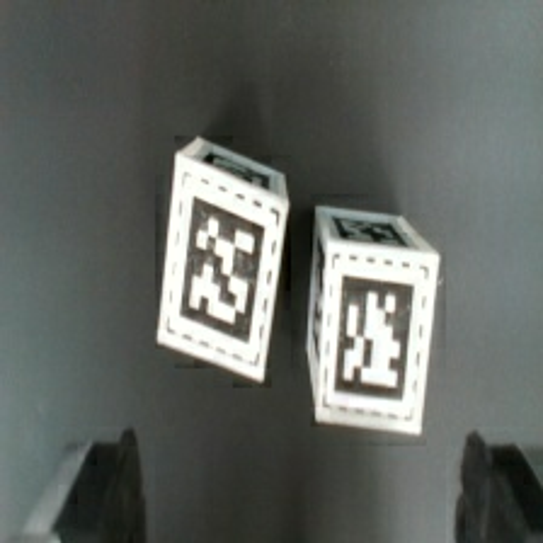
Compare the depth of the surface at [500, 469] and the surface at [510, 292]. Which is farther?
The surface at [510, 292]
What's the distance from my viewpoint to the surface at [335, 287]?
Around 0.108 m
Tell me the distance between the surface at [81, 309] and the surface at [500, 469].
Around 0.131 m
